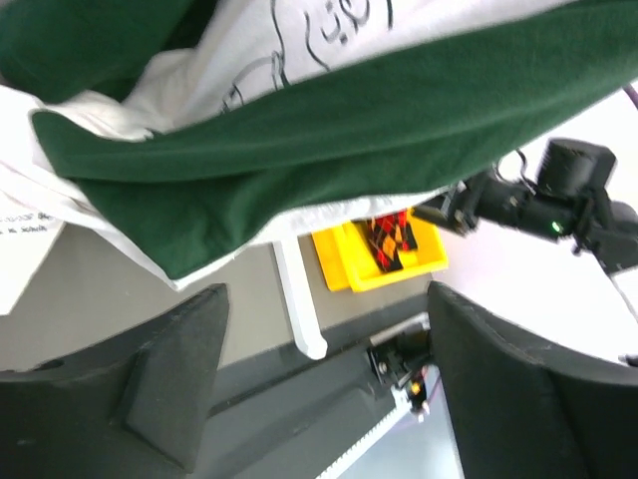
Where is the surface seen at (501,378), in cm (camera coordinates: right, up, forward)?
(3.7, -2.9, 8.1)

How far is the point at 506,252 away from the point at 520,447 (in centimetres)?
84.7

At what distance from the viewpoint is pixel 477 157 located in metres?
0.20

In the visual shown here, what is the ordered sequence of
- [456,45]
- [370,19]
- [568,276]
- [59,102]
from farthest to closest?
[568,276], [59,102], [370,19], [456,45]

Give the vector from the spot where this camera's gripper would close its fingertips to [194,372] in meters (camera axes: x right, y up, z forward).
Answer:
(-0.037, -0.018, -0.041)

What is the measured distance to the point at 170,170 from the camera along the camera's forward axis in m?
0.23

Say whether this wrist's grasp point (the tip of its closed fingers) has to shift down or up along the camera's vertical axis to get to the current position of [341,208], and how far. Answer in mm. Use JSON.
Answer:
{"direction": "up", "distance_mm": 39}

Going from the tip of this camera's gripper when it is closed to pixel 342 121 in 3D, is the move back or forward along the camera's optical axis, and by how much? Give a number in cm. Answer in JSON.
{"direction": "forward", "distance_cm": 4.4}

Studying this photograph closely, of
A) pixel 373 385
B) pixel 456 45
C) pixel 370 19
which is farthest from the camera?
pixel 373 385

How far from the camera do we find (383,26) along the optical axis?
0.723ft

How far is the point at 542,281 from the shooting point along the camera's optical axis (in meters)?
0.80

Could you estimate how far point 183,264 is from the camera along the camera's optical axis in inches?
9.82

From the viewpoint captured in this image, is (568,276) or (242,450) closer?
(242,450)

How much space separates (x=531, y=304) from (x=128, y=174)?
820 millimetres

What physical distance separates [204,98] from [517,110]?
0.828ft

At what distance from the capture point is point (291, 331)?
0.50 metres

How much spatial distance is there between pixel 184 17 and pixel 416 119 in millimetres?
247

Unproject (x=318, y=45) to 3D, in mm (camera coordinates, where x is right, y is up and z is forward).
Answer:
(-4, 125, 249)

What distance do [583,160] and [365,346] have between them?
15.15 inches

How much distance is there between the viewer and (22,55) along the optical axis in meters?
0.28

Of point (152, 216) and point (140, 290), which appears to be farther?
point (140, 290)

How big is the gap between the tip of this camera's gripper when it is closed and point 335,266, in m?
0.42

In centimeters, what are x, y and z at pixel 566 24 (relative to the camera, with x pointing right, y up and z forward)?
(10.1, 9.0, 16.0)

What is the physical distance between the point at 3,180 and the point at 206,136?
16.9cm

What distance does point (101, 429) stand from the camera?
6.6 cm

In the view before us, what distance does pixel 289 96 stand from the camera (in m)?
0.21

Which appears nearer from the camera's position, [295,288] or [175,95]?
[175,95]
